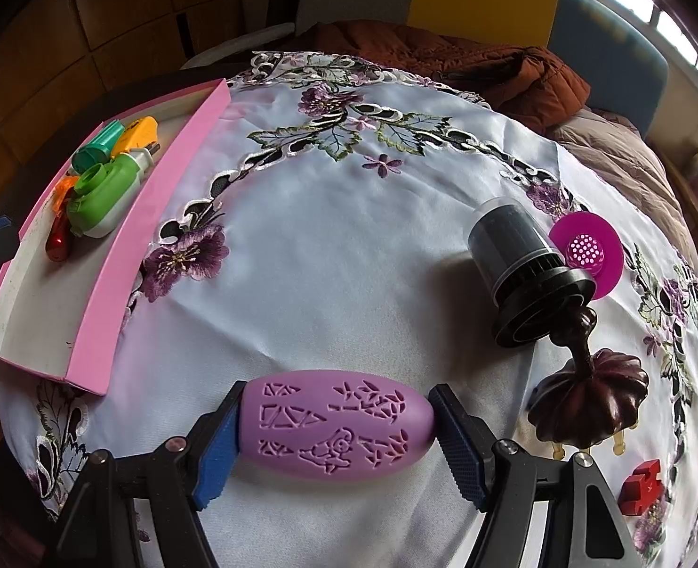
Of the spot at column 218, row 77 and the spot at column 241, row 302, the one farther from the camera is the spot at column 218, row 77.
The spot at column 448, row 527 sits 0.09 m from the camera.
Seen from the camera, the spot at column 363, row 517 lies at a depth of 0.09 m.
Seen from the camera, the spot at column 352, row 458 lies at a depth of 0.08 m.
